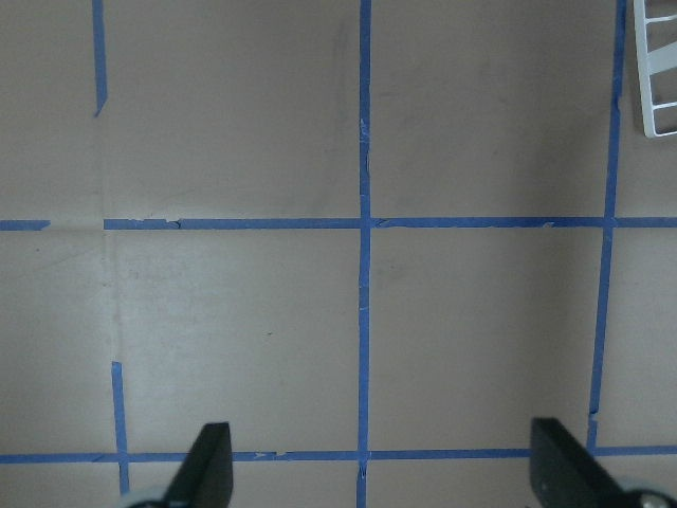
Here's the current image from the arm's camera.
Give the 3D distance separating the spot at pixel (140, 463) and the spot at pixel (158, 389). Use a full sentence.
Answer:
The real-world distance between the spot at pixel (140, 463) and the spot at pixel (158, 389) is approximately 82 millimetres.
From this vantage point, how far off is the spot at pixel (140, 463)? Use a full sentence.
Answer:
From the look of it, the spot at pixel (140, 463) is 502 millimetres from the camera.
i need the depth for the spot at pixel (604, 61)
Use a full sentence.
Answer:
The spot at pixel (604, 61) is at a depth of 456 millimetres.
